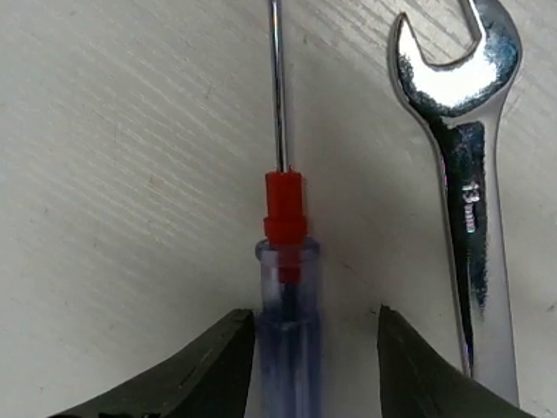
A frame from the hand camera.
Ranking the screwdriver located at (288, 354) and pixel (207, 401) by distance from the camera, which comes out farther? the screwdriver located at (288, 354)
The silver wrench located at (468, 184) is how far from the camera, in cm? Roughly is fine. 13 centimeters
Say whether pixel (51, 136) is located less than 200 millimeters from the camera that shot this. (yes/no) yes
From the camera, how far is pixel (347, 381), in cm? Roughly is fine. 15 centimeters
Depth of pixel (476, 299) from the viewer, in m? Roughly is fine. 0.14 meters
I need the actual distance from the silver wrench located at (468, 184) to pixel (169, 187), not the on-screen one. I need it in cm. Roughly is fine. 7 centimeters
